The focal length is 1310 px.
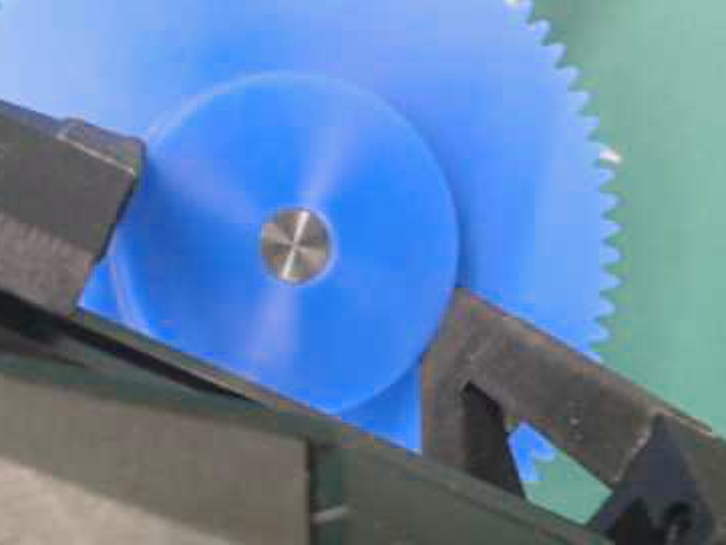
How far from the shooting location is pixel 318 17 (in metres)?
0.176

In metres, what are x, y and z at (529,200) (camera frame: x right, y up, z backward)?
(0.023, 0.010, -0.180)

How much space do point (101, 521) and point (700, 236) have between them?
0.210 meters

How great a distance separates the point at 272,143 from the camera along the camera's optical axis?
0.173m

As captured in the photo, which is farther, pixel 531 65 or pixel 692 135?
pixel 692 135

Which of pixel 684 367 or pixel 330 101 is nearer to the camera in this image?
pixel 330 101

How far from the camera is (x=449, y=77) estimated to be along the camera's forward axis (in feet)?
0.585

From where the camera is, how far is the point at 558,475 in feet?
0.905

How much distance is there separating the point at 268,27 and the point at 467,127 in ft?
0.098

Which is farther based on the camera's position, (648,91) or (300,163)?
(648,91)

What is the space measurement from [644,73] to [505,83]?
0.106 m

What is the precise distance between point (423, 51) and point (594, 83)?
0.346 feet

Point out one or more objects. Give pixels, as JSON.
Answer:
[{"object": "shaft", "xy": [294, 246]}]

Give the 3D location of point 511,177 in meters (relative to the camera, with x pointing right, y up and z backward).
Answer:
(0.020, 0.013, -0.180)

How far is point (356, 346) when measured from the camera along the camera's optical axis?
17.7 centimetres

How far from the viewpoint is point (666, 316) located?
278mm

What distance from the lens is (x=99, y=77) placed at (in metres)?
0.174

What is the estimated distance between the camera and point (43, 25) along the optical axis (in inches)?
6.83
